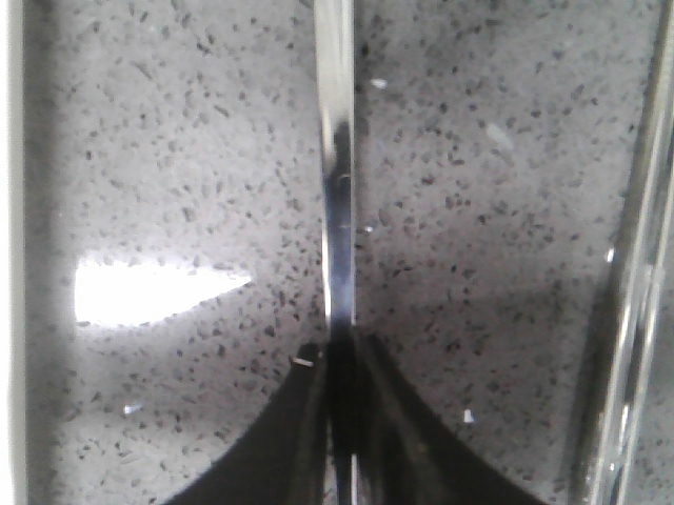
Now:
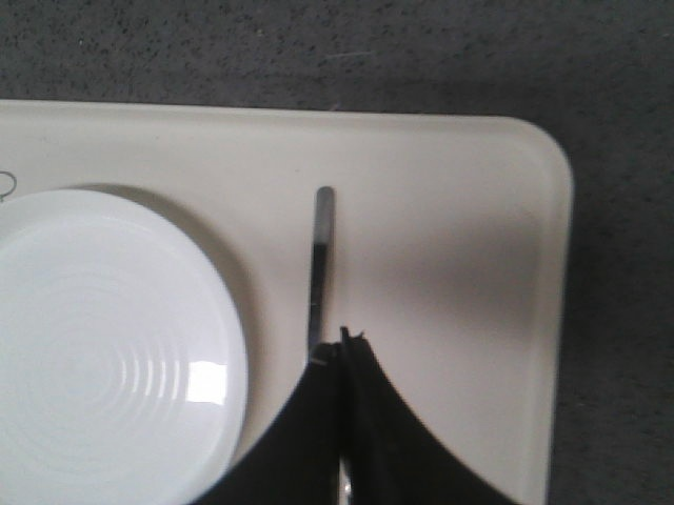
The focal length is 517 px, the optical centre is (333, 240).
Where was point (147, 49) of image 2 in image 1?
out of view
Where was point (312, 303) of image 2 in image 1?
out of view
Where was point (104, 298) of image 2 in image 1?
out of view
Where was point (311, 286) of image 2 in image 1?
out of view
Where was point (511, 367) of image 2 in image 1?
out of view
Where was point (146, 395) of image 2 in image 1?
out of view
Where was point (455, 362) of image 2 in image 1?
out of view
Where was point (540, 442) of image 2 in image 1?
out of view
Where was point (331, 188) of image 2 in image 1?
out of view
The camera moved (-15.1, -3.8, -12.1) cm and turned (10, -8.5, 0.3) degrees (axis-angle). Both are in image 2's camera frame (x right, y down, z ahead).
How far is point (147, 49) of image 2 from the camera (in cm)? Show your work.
Same point in image 1: out of view, so can't triangulate
Depth: about 27.2 cm
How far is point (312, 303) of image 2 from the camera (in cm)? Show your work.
Same point in image 1: out of view, so can't triangulate
Depth: about 25.8 cm
